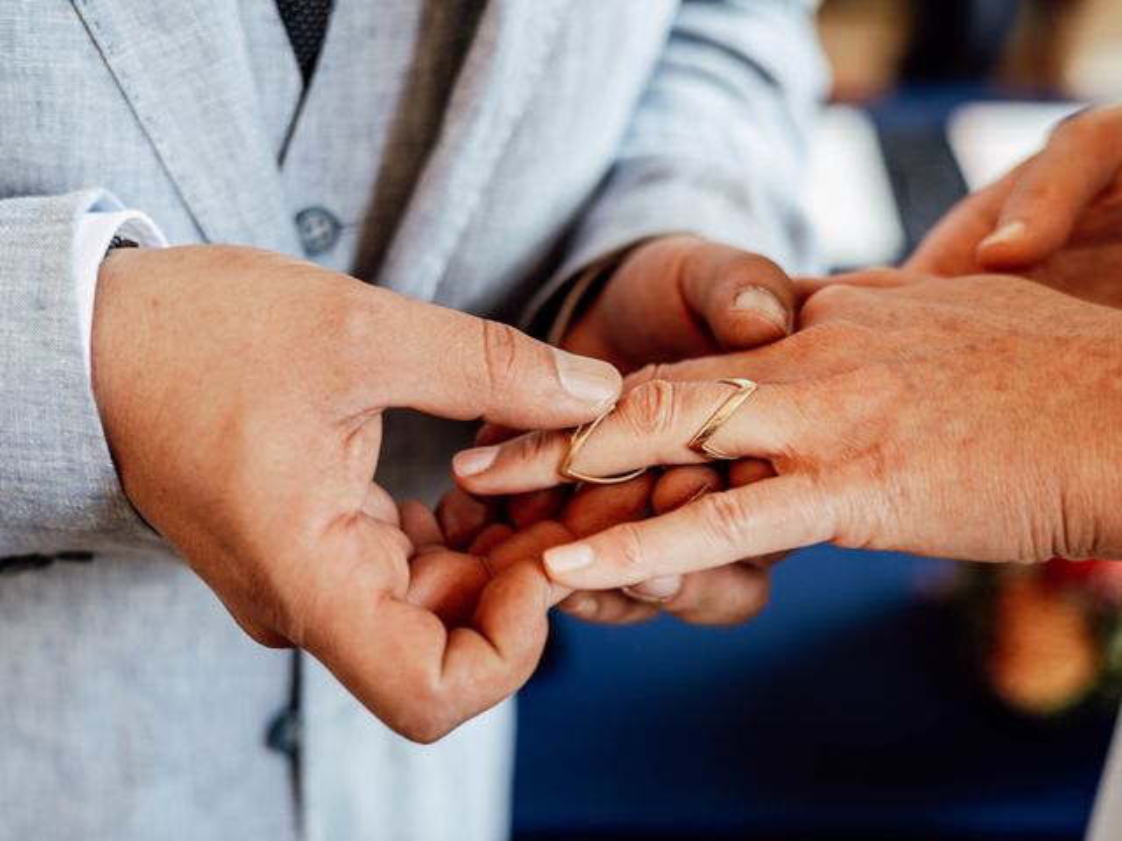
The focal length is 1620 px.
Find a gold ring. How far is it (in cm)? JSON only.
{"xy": [575, 449], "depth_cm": 45.9}
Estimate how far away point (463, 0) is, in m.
0.488
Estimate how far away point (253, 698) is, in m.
0.560
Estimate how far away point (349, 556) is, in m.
0.409
